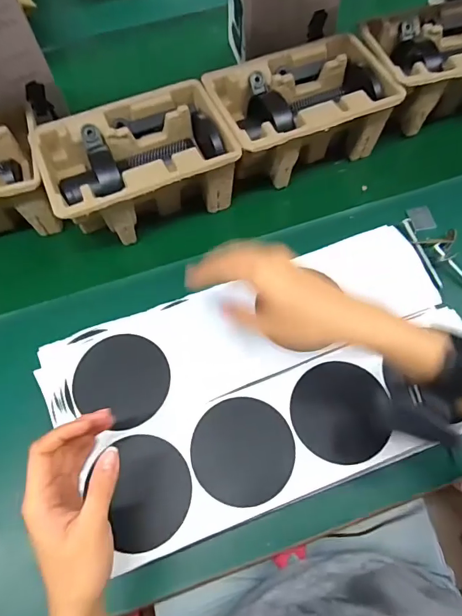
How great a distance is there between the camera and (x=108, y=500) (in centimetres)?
30.4

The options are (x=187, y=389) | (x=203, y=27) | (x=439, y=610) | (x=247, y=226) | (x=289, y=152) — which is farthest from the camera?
(x=203, y=27)

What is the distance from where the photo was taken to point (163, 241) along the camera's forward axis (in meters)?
0.59

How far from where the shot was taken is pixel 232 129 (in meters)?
0.50

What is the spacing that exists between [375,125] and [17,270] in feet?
1.83

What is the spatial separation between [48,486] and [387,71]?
591mm

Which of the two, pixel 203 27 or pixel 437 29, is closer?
pixel 437 29

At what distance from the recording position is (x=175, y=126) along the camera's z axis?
0.53 metres

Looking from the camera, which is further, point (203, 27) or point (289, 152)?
point (203, 27)

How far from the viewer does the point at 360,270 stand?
47.1 cm

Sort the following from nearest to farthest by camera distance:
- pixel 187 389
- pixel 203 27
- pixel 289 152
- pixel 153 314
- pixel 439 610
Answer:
pixel 439 610 → pixel 187 389 → pixel 153 314 → pixel 289 152 → pixel 203 27

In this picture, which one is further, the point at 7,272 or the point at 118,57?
the point at 118,57

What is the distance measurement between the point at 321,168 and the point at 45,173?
36.6 cm

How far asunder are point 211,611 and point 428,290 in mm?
469

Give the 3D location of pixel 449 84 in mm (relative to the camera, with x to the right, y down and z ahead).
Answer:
(292, -298, 559)

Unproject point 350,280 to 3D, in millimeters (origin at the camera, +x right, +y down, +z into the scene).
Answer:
(135, -32, 474)

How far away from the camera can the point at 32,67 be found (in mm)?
564

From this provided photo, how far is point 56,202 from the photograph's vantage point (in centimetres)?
45.6

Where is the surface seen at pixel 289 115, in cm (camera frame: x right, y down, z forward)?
(7.4, -24.1, 52.4)

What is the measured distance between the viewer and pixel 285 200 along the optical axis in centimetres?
59.1

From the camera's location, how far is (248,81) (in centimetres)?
54.4

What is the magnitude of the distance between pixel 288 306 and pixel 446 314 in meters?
0.23

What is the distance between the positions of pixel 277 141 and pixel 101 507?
0.41 metres
